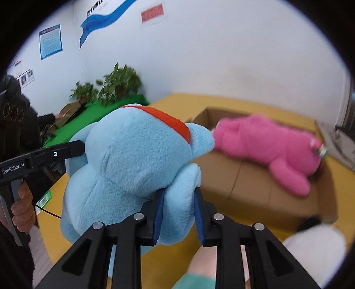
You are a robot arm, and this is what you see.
Question: How far is the blue plush toy at pixel (133, 165) from where the picture was taken? Give it in m. A rough figure will do.
Answer: 0.11 m

Question: Guess how far the cardboard box at pixel (250, 189) is from the lens. Give it in m. A rough figure will do.
Answer: 0.30 m

Question: Check which of the pink plush toy at pixel (266, 144) and the point at (176, 262) is farther from the camera.
Answer: the pink plush toy at pixel (266, 144)

